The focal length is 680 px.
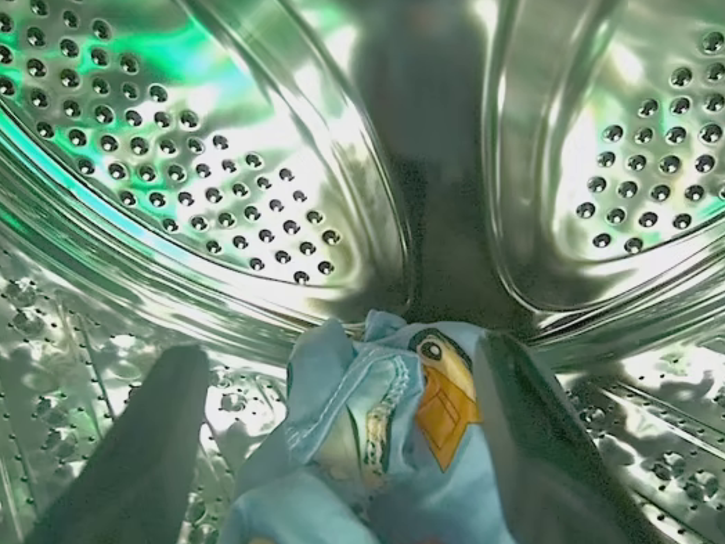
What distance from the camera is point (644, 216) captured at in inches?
14.10

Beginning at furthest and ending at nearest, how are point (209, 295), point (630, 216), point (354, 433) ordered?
point (209, 295)
point (630, 216)
point (354, 433)

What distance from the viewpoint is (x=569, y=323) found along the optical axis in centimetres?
39.5

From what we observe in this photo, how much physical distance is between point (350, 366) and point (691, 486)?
7.15 inches

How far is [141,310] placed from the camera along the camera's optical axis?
0.411m

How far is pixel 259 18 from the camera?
30.7 centimetres

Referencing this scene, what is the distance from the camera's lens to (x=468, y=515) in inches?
9.57

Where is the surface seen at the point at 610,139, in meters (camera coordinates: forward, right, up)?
(0.329, 0.121, 0.065)

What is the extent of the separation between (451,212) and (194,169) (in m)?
0.148

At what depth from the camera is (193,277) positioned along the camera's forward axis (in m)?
0.423

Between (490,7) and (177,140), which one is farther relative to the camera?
(177,140)

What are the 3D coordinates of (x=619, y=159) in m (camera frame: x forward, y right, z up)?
(0.336, 0.127, 0.055)

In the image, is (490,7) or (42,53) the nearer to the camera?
(490,7)

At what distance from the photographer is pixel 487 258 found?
1.223 ft

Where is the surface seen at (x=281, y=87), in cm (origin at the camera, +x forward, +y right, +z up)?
(33.1, -4.0, 9.0)

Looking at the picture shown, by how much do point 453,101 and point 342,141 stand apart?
6.2 centimetres

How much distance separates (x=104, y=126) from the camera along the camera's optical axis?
373 millimetres

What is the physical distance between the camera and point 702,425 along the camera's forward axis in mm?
328

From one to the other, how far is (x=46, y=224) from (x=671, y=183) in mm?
344

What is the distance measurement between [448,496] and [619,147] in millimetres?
190

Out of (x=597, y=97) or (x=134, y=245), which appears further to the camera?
(x=134, y=245)

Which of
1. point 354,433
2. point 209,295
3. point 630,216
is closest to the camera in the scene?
point 354,433

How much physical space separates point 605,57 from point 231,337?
26.4cm
